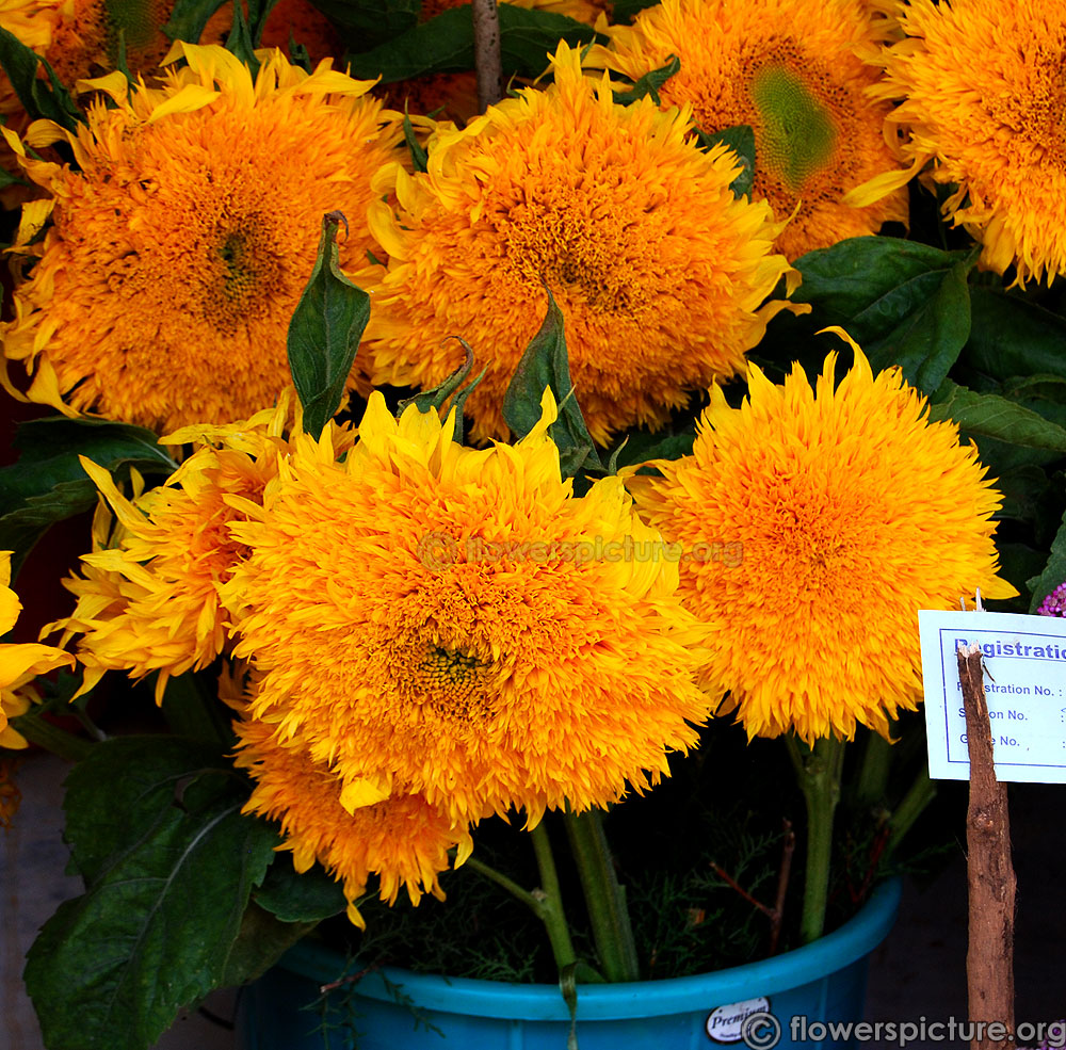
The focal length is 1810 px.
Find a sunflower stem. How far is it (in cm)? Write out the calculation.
Pixel: (819, 826)
Edges: (808, 943), (823, 737)
Size in pixels = sqrt((823 - 808)**2 + (943 - 737)**2) = 207 px
Real size ~ 9.9 cm
Distance = focal length * real size / size in pixels = 1810 * 9.9 / 207 = 86.6 cm
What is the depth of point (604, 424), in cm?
84.9
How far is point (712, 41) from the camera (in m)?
0.859
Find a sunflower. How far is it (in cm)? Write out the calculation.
Pixel: (461, 624)
Edges: (230, 526), (695, 722)
Size in pixels = sqrt((695 - 230)**2 + (722 - 526)**2) = 505 px
Real size ~ 19.4 cm
Distance = focal length * real size / size in pixels = 1810 * 19.4 / 505 = 69.5 cm
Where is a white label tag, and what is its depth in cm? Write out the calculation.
Pixel: (735, 1018)
Edges: (708, 1034), (769, 999)
Size in pixels = sqrt((769 - 708)**2 + (1034 - 999)**2) = 70 px
Real size ~ 3.3 cm
Distance = focal length * real size / size in pixels = 1810 * 3.3 / 70 = 85.3 cm
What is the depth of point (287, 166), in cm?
83.3
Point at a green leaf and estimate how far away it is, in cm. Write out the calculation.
Pixel: (325, 333)
Edges: (315, 435), (338, 211)
Size in pixels = sqrt((338 - 315)**2 + (435 - 211)**2) = 225 px
Real size ~ 9.4 cm
Distance = focal length * real size / size in pixels = 1810 * 9.4 / 225 = 75.6 cm
